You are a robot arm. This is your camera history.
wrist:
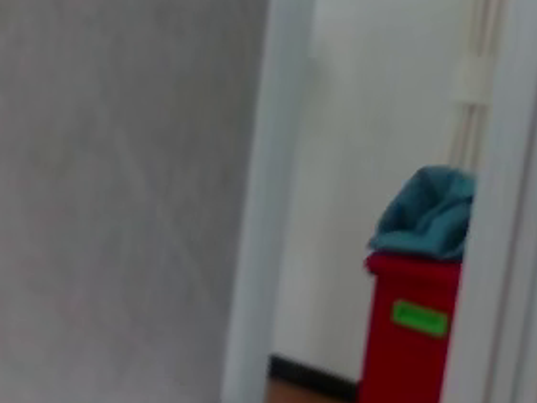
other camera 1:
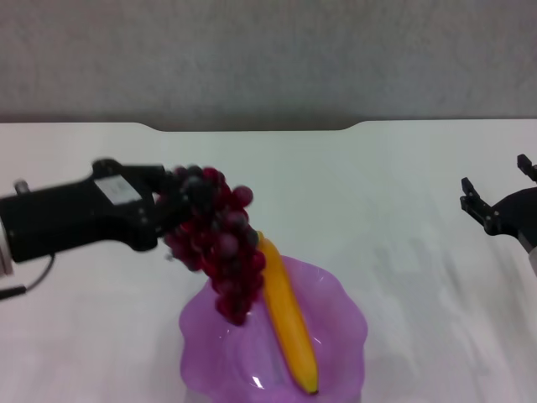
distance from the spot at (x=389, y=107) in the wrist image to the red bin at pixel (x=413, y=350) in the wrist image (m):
0.53
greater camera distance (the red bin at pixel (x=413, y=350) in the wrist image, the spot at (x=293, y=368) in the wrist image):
spot at (x=293, y=368) in the wrist image
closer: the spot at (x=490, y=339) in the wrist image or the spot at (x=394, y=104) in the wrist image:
spot at (x=490, y=339) in the wrist image
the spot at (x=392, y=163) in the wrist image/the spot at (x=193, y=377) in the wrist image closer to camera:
spot at (x=193, y=377) in the wrist image
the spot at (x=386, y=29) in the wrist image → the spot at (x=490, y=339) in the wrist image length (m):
0.84
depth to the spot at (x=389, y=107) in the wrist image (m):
2.32
